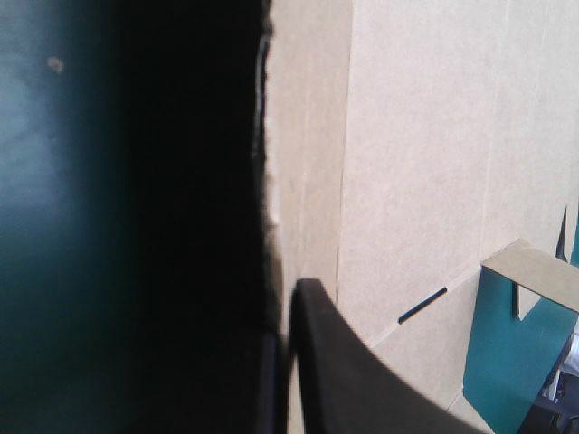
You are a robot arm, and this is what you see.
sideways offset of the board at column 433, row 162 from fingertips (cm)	right 7.2
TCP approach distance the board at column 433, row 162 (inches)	4.4
